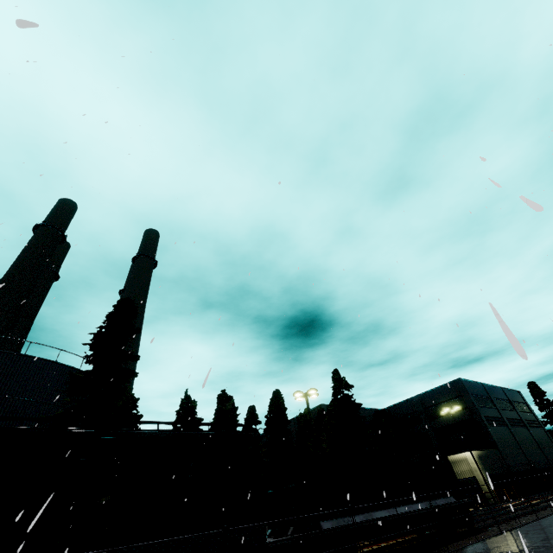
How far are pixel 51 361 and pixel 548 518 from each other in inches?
1402

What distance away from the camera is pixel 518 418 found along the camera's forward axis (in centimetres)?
4866

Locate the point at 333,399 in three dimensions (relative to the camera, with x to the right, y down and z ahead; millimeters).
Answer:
(6640, 14229, 31953)

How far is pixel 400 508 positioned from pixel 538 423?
60642 mm

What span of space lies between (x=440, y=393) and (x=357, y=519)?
1692 inches

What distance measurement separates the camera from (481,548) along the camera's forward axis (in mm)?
11883

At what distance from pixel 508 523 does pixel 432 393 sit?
110 ft

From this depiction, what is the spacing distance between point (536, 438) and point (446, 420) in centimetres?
1767

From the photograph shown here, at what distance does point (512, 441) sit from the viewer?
4234 cm

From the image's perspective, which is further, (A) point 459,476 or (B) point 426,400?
(B) point 426,400

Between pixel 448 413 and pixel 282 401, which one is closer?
pixel 282 401

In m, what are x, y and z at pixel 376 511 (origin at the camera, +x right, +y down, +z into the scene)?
(4.64, 10.94, 12.84)

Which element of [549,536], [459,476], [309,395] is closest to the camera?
[549,536]

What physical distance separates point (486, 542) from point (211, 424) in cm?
1408

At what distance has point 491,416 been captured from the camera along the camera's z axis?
43.3m

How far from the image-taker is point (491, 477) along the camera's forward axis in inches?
1331

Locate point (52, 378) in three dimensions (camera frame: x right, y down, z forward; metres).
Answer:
(-17.51, 7.93, 21.59)

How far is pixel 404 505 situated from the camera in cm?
1404

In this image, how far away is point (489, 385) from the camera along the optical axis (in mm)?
50125

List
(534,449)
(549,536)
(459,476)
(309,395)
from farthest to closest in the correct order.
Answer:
(534,449)
(459,476)
(309,395)
(549,536)

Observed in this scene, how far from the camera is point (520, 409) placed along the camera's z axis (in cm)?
5206

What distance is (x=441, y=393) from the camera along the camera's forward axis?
4638cm
